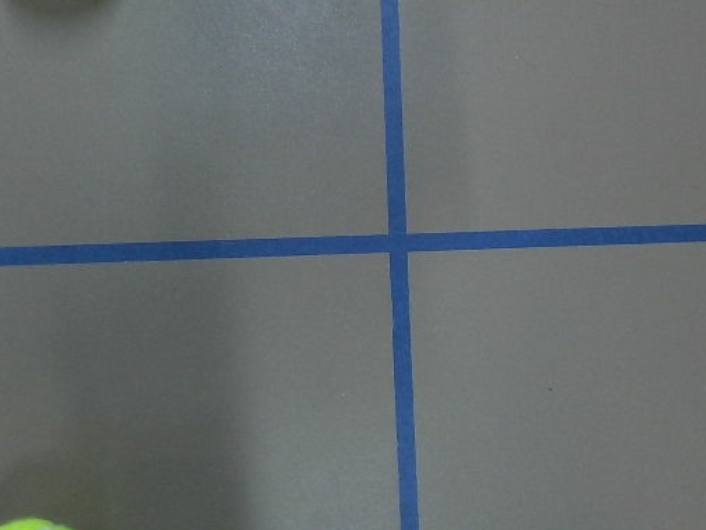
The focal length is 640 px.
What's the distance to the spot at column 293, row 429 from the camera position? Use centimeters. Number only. 34.9
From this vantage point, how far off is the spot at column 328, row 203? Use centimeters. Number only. 35.4
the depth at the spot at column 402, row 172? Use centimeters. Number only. 35.8
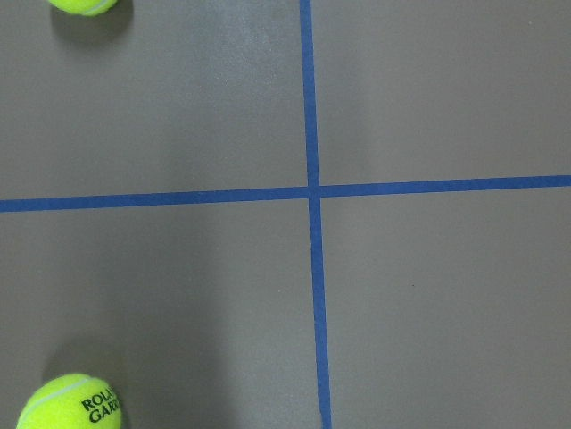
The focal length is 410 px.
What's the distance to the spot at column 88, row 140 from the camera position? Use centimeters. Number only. 34.3
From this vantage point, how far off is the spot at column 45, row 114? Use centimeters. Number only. 34.2
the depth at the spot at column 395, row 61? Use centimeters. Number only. 35.9
